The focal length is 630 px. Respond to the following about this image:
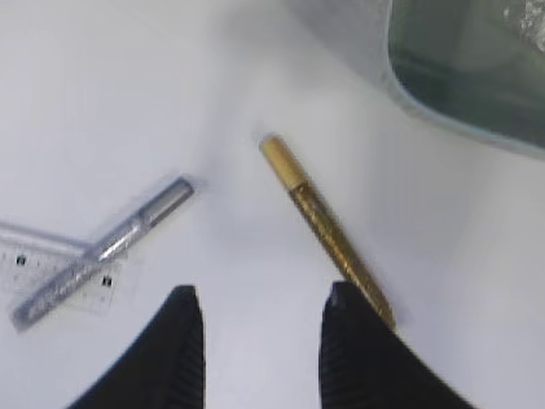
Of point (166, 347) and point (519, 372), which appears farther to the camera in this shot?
point (519, 372)

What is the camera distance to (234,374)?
374 millimetres

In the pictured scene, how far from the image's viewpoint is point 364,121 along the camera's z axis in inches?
14.54

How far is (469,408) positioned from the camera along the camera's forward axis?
0.078 m

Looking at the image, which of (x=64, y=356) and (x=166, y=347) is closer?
(x=166, y=347)

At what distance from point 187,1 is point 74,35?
70mm

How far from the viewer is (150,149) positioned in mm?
372

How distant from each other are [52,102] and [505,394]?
0.311 m

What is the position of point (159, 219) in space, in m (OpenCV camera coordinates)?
(-0.065, 0.008, 0.365)

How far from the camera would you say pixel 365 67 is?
369 millimetres

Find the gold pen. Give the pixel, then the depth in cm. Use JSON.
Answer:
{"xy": [322, 227], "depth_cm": 36.0}

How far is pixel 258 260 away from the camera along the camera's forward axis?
372 mm

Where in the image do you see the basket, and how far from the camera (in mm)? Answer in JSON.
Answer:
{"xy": [522, 23], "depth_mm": 359}

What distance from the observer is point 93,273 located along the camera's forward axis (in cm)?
37.0

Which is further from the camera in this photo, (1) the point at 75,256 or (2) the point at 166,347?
(1) the point at 75,256

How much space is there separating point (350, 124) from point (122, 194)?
0.140 meters

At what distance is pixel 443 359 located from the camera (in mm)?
371

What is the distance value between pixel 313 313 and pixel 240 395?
0.063 metres

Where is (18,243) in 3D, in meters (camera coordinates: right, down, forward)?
(-0.146, 0.023, 0.367)
